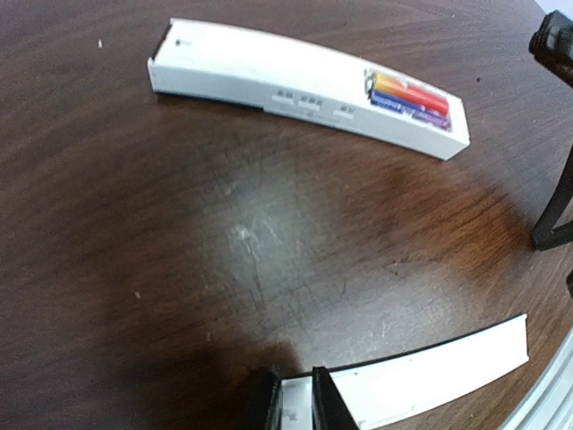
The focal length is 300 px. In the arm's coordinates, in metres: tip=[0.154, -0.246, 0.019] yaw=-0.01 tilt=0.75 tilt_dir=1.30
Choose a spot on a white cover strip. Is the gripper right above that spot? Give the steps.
White cover strip: at (382, 393)
Spot straight below the gripper: (290, 373)
Error right in the image ≈ 0.039 m
Error up in the image ≈ -0.012 m
Image right, in the arm's axes = (cos(yaw), sin(yaw)) = (cos(-0.01), sin(-0.01)) = (1.000, -0.010)
Image up, in the arm's axes = (-sin(yaw), cos(yaw)) = (0.010, 1.000)
Move = error right × image right + error up × image up = 0.039 × (1.000, -0.010) + (-0.012) × (0.010, 1.000) = (0.039, -0.012) m
Goal = tip + move = (0.154, -0.246) + (0.039, -0.012) = (0.193, -0.258) m
Distance to move = √(0.039² + (-0.012)²) = 0.041 m
Lined up (within 0.02 m)? 0.041 ≥ 0.02, so no
